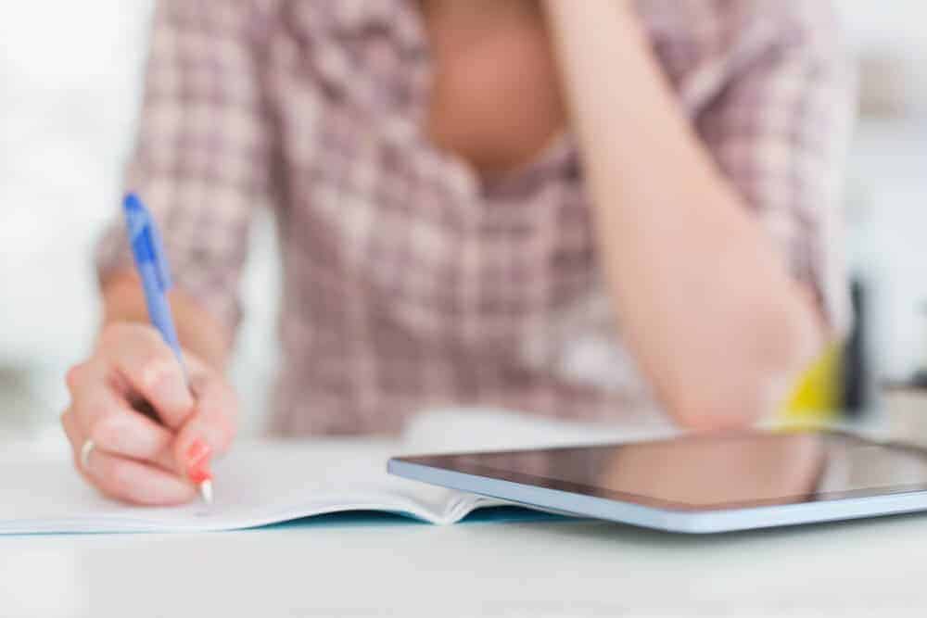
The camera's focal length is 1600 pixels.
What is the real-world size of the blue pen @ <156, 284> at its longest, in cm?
My estimate is 13 centimeters.
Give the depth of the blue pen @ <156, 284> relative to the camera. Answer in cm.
Somewhere near 66 centimeters.
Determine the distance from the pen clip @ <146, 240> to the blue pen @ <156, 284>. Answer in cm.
Close to 2 centimeters.
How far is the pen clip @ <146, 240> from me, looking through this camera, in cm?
67 centimeters or so.
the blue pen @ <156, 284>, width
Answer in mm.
Maybe 12 millimeters.
